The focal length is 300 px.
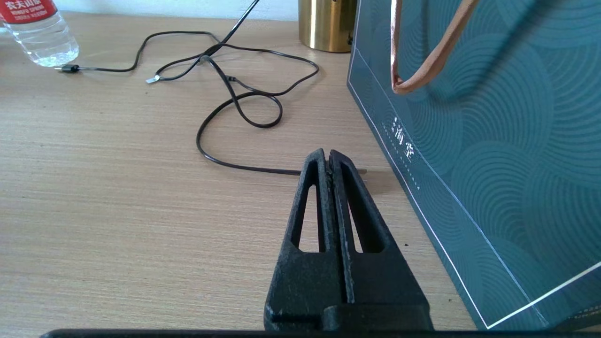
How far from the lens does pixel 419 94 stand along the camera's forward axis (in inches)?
9.32

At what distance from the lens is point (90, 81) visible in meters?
0.416

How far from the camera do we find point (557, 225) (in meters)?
0.140

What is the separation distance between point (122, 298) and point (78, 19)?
577 millimetres

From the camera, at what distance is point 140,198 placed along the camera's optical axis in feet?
0.924

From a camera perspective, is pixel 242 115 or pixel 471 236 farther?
pixel 242 115

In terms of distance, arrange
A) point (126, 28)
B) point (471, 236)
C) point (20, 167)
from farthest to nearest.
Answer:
point (126, 28) → point (20, 167) → point (471, 236)

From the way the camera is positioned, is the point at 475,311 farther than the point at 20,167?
No

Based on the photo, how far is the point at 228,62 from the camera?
1.478ft

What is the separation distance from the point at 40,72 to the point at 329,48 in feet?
1.402

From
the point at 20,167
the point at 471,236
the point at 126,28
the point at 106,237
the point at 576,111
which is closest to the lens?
the point at 576,111

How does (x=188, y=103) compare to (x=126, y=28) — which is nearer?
(x=188, y=103)

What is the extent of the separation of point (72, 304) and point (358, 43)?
1.162 feet

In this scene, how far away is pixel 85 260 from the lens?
0.239m

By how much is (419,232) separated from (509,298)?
0.301 feet

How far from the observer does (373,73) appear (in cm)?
31.2

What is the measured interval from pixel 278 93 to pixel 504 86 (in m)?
0.274

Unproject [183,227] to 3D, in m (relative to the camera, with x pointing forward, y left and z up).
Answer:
(0.259, 0.102, -0.049)

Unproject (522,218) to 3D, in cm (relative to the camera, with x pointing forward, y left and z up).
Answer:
(15.9, -11.7, -2.6)

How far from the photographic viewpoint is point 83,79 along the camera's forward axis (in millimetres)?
420

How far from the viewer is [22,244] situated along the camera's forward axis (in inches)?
9.77

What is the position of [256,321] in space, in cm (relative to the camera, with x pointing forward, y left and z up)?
(20.7, 3.2, -10.4)

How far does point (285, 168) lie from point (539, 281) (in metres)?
0.216
